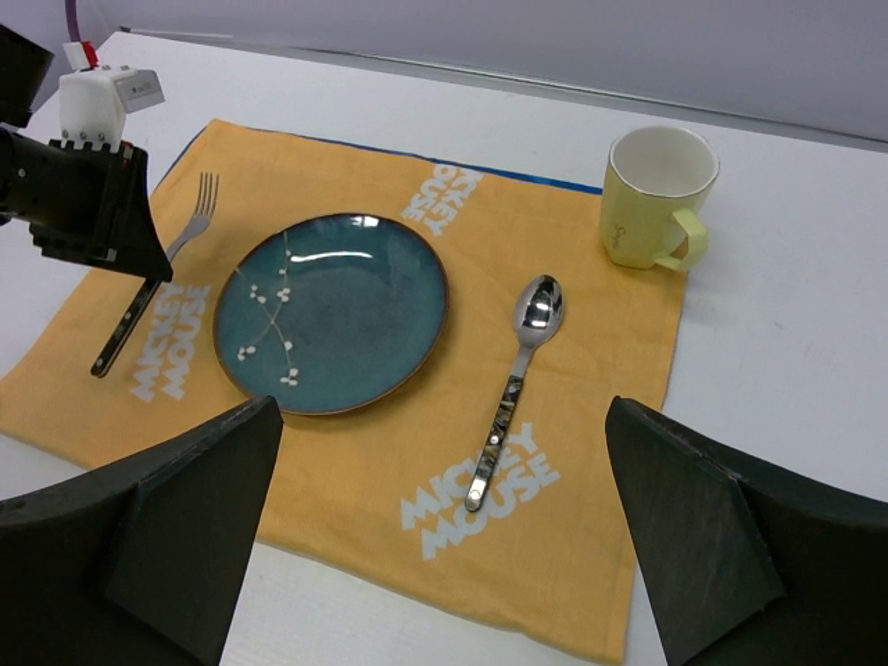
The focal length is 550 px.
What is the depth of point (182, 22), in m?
0.792
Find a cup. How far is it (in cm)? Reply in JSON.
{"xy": [655, 196], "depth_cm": 40.9}
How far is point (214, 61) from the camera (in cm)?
73.6
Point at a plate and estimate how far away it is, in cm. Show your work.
Position in the image: (330, 310)
Opposite edges: (215, 314), (446, 314)
Size in pixels = 446 - 215 = 231 px
Real size ≈ 20.9 cm
Depth = focal length * real size / size in pixels = 550 * 20.9 / 231 = 49.8 cm
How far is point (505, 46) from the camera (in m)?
0.652
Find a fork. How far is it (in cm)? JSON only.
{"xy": [197, 226], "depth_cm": 57.6}
